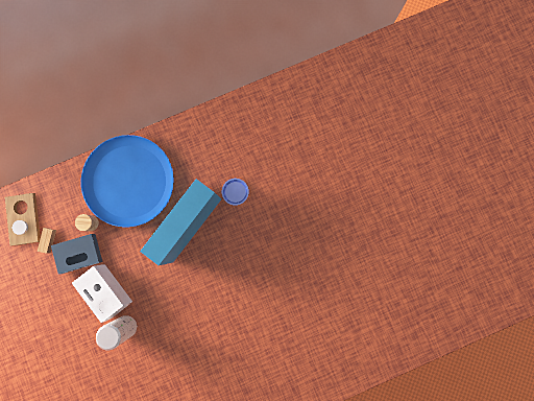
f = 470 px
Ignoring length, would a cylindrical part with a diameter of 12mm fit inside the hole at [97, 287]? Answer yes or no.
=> yes
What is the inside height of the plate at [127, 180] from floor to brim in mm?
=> 19
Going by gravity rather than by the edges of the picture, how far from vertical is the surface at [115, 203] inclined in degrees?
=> 90
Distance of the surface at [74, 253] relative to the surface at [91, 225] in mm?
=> 82
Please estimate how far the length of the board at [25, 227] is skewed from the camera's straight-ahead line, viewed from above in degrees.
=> 9
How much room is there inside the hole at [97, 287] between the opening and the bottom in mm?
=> 18
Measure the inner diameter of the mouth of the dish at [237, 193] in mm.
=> 59
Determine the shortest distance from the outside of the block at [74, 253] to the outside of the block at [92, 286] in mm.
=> 8
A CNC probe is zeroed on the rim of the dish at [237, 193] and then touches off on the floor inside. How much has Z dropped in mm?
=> 9
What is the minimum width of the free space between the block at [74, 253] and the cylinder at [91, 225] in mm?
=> 9
